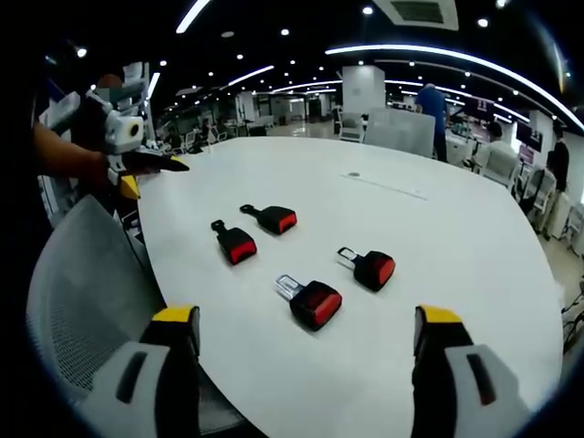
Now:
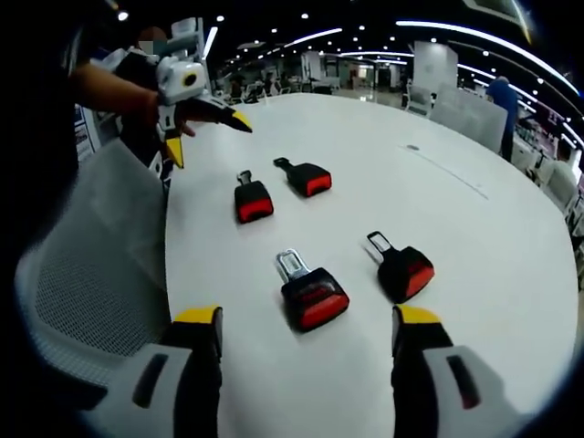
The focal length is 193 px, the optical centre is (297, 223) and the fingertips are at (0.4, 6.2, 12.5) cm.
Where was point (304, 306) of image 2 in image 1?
[313, 309]
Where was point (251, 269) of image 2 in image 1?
[256, 298]
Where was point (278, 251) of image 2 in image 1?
[274, 278]
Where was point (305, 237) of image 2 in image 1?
[288, 264]
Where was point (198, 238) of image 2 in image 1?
[197, 284]
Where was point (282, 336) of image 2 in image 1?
[300, 337]
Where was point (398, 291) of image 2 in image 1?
[373, 283]
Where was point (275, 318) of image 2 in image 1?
[290, 327]
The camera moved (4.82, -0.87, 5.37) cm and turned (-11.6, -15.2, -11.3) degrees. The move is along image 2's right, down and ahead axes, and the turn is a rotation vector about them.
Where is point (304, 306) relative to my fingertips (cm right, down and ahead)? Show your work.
In image 1: (313, 309)
Lens distortion: small
Without the rotation = (313, 309) rotated by (11.6, 15.2, 11.3) degrees = (350, 275)
Disparity in x = 350 - 304 = 46 px
Pixels from centre = 350 - 297 = 53 px
Depth = (focal length × move right - pixels from centre × move ahead) / disparity = (193 × 4.82 - 53 × 5.37) / 46 = (930.26 - 284.61) / 46 = 645.65 / 46 = 14.0 cm
Right of the camera ≈ 0.5 cm
Down from the camera ≈ 6.5 cm
Offset = (right, down, depth) - fingertips = (0.5, 6.5, 14.0) - (0.4, 6.2, 12.5) = (0.1, 0.3, 1.5) cm
Between the fingers? maybe
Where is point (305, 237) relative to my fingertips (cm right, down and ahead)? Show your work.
In image 1: (288, 264)
Lens distortion: small
Without the rotation = (288, 264) rotated by (11.6, 15.2, 11.3) degrees = (335, 227)
Disparity in x = 335 - 305 = 30 px
Pixels from centre = 335 - 297 = 38 px
Depth = (focal length × move right - pixels from centre × move ahead) / disparity = (193 × 4.82 - 38 × 5.37) / 30 = (930.26 - 204.06) / 30 = 726.2 / 30 = 24.2 cm
Right of the camera = (x - centre x) × depth / focal length = (305 - 297) × 24.2 / 193 = 1.0 cm
Down from the camera = (y - centre y) × depth / focal length = (237 - 223) × 24.2 / 193 = 1.8 cm
Offset = (right, down, depth) - fingertips = (1.0, 1.8, 24.2) - (0.4, 6.2, 12.5) = (0.6, -4.4, 11.7) cm
Between the fingers? no
